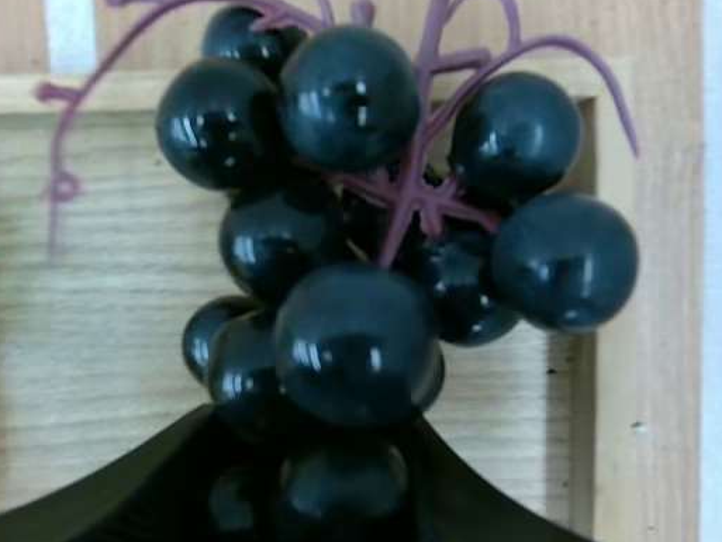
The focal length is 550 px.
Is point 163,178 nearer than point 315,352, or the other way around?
point 315,352

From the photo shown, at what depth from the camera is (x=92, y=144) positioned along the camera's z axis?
0.131 m

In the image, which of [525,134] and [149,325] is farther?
[149,325]

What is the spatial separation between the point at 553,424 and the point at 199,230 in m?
0.099

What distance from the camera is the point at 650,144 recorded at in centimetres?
13.5

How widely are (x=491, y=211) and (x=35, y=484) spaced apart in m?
0.133

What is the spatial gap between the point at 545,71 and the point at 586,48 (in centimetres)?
2.9

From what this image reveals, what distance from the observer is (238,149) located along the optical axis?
3.25 inches

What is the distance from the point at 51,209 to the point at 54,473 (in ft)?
0.222

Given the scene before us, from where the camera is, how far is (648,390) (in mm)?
140

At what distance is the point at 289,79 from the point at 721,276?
0.403 ft

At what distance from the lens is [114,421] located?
137mm

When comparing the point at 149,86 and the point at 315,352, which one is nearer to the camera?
the point at 315,352

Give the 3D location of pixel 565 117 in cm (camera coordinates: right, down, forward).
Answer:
(3.2, -2.4, 8.5)

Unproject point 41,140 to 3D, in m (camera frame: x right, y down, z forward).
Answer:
(-0.076, -0.031, 0.131)

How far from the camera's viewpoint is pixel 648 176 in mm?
136

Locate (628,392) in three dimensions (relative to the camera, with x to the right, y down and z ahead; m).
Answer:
(0.058, 0.026, 0.116)

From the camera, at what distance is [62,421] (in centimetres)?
13.8

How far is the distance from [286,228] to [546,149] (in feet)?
0.137

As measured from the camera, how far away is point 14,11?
0.453 ft

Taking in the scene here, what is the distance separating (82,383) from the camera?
5.38 inches
